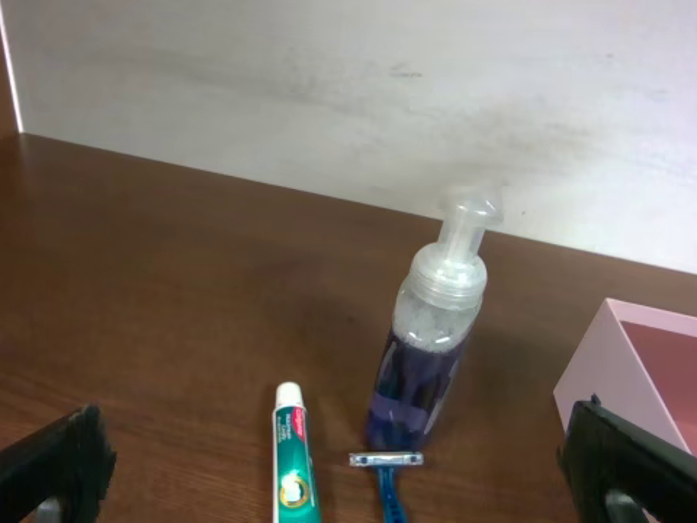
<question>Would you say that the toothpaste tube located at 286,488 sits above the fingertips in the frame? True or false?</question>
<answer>false</answer>
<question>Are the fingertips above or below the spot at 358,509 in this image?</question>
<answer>above</answer>
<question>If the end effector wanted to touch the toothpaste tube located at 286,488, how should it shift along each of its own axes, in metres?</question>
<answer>left: 0.028 m / down: 0.146 m / forward: 0.101 m</answer>
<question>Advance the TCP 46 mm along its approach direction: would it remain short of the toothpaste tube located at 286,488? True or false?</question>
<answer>true</answer>
